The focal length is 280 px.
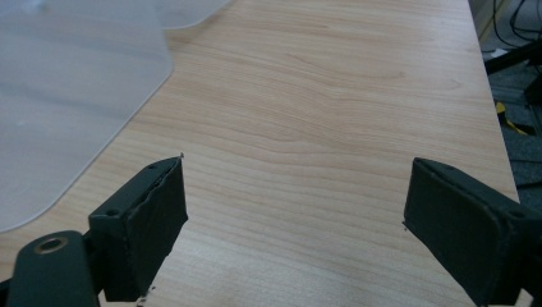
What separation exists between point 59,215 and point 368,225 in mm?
169

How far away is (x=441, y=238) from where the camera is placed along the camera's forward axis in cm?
7.9

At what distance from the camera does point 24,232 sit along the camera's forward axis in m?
0.149

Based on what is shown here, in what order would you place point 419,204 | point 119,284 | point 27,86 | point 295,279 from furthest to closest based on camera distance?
point 27,86
point 295,279
point 419,204
point 119,284

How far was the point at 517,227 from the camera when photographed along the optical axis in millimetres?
60

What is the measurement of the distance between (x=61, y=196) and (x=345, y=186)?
16.6 centimetres

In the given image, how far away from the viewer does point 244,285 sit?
0.128 metres

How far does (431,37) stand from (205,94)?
214 mm

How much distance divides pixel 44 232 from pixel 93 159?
0.161 ft

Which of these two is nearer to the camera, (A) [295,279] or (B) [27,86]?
(A) [295,279]

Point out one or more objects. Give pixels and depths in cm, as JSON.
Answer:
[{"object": "box wall", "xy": [70, 96], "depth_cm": 21.6}]

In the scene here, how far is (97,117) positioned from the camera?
7.89 inches

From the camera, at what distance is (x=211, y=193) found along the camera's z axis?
0.524ft

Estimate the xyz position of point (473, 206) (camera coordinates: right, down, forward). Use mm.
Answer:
(50, 13, 68)

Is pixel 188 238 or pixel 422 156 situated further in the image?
pixel 422 156

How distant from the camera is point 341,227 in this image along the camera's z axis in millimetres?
144

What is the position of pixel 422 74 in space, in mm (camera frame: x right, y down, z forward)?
(122, -63, 223)

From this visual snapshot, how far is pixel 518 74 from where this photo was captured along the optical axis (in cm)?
105.1
